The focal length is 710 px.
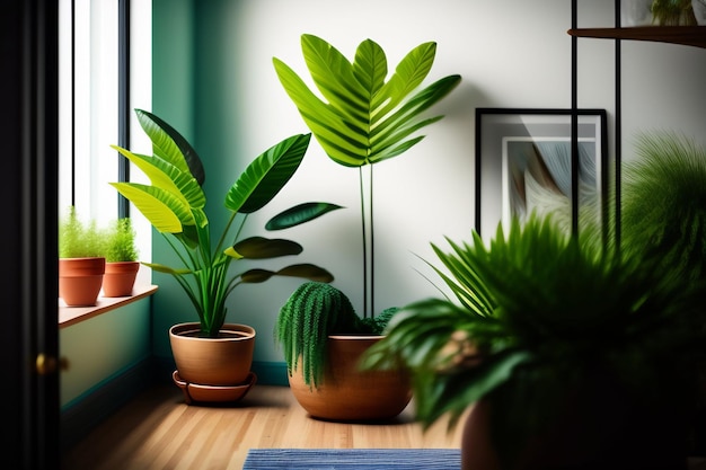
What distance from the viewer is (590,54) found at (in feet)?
11.3

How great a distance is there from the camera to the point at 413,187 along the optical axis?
3457mm

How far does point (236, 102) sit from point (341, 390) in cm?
156

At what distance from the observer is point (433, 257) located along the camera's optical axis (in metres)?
3.46

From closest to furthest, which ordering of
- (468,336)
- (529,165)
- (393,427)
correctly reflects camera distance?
1. (468,336)
2. (393,427)
3. (529,165)

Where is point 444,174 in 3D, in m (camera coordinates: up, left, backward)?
(0.30, -0.45, -3.45)

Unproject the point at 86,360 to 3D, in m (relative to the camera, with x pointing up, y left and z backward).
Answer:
(-0.47, 1.00, -2.64)

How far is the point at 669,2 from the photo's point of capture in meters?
2.18

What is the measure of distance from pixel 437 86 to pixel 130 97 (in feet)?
4.68

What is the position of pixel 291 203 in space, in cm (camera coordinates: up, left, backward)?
(15, 30, -346)

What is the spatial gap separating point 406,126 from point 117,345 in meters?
1.66

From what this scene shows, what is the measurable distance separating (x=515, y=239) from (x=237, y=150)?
2558 mm

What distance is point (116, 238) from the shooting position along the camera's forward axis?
281 cm

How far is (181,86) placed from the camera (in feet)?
11.1

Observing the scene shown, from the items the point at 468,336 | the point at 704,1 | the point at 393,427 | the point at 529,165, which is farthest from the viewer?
the point at 529,165

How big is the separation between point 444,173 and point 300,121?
754mm

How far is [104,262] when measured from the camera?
2566 millimetres

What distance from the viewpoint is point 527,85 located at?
3439 millimetres

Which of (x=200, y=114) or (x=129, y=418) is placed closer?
(x=129, y=418)

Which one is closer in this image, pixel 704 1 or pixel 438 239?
pixel 704 1

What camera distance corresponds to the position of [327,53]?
3.07 metres

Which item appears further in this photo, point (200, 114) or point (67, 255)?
point (200, 114)

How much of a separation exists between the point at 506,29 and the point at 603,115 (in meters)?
0.63
